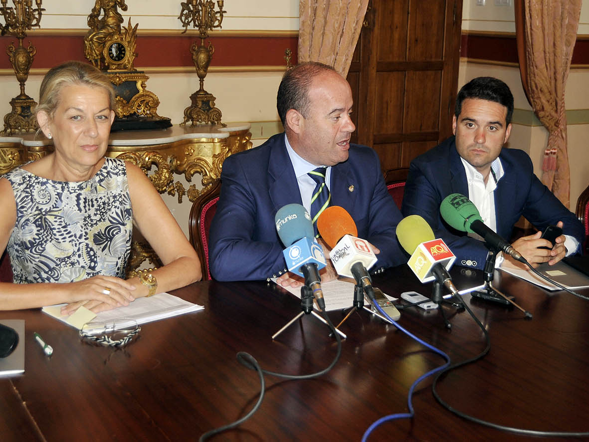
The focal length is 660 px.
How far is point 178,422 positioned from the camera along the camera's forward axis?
123cm

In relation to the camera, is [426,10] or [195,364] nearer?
[195,364]

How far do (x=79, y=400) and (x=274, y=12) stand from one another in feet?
12.9

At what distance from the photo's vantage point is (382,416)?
127 centimetres

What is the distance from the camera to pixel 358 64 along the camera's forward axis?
5.22 meters

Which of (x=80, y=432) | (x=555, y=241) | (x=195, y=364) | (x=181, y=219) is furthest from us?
(x=181, y=219)

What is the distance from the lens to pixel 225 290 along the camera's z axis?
1994 mm

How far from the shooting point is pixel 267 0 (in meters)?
4.70

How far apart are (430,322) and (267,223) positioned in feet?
2.82

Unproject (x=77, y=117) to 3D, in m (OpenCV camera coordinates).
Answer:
(-0.72, -0.34, 2.16)

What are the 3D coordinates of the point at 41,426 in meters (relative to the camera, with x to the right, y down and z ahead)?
(-0.47, 0.38, 1.21)

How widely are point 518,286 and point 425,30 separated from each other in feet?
12.5

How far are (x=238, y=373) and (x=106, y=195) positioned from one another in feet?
3.66

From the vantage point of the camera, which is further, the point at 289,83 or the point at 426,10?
the point at 426,10

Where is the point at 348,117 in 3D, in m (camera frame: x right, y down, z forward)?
(0.20, -0.39, 2.50)

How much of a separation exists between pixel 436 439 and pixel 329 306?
0.67 meters

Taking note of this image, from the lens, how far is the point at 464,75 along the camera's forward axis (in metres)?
5.72

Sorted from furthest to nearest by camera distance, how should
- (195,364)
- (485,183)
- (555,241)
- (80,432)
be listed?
(485,183) → (555,241) → (195,364) → (80,432)

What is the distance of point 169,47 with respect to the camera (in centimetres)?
448

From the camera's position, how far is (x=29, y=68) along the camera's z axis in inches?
154

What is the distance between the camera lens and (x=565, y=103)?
5572mm

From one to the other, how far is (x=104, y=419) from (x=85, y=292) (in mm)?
610
